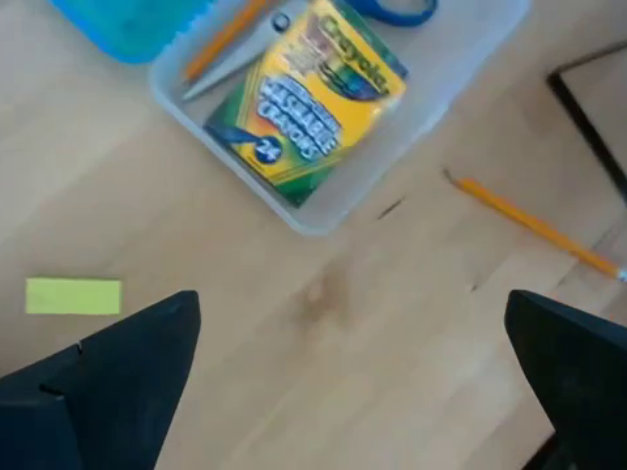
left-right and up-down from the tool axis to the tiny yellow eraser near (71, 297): left 15.2 cm, down 6.1 cm
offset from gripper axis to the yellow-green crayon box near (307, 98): left 1.2 cm, up 4.9 cm
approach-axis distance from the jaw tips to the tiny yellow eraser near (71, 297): 12.5 cm
